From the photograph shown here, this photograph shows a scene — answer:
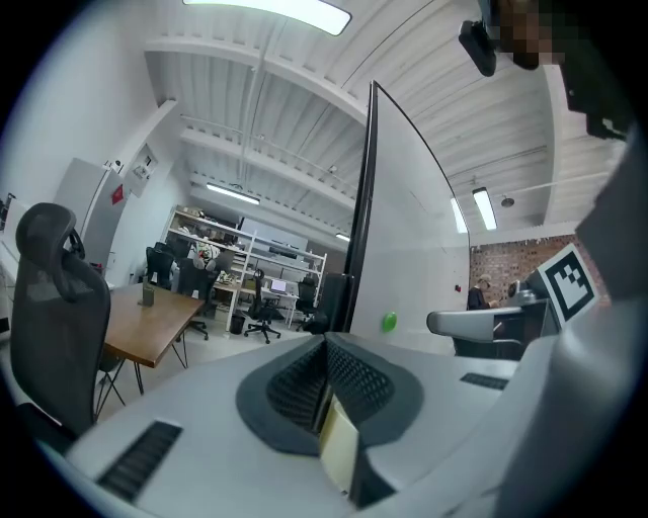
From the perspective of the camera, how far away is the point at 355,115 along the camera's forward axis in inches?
49.97

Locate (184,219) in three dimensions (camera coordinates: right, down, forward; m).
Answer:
(-3.580, -0.961, 3.032)

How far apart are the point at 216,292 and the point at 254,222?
2.451 meters

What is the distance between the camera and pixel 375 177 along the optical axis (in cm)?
22.8

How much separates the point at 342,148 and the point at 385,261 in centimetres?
243.5

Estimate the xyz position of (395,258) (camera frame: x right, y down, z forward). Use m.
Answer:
(0.119, 0.003, 0.245)

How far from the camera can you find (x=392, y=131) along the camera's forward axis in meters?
0.297

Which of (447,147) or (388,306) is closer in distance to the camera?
(388,306)

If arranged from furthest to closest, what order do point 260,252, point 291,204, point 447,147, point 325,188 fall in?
point 260,252, point 291,204, point 325,188, point 447,147

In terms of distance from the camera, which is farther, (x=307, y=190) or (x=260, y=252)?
(x=260, y=252)

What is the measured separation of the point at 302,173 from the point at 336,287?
3051 mm

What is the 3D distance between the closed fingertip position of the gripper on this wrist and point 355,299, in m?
0.080

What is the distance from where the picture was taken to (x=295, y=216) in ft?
14.793

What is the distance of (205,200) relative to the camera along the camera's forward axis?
3.716 m

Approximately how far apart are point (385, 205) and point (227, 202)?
192.91 inches

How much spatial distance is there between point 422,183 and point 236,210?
479.0 centimetres

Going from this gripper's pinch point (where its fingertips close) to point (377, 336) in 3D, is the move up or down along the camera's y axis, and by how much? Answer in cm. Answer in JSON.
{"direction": "down", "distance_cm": 6.7}

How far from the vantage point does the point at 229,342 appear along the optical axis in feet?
6.452

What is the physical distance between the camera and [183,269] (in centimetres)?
155.8

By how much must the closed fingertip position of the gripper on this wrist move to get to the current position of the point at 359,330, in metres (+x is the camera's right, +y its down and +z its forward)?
(0.038, 0.045, 0.078)

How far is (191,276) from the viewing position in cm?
159.6

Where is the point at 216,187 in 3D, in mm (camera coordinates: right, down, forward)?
(-2428, -1541, 2816)

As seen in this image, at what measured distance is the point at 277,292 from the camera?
345.4 centimetres

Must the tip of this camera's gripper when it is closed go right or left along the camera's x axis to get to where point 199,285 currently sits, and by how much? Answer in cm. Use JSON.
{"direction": "left", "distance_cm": 165.5}

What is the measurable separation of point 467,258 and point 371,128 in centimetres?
116.5

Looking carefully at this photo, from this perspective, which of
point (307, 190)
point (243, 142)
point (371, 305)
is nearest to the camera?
point (371, 305)

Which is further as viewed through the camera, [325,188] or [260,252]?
[260,252]
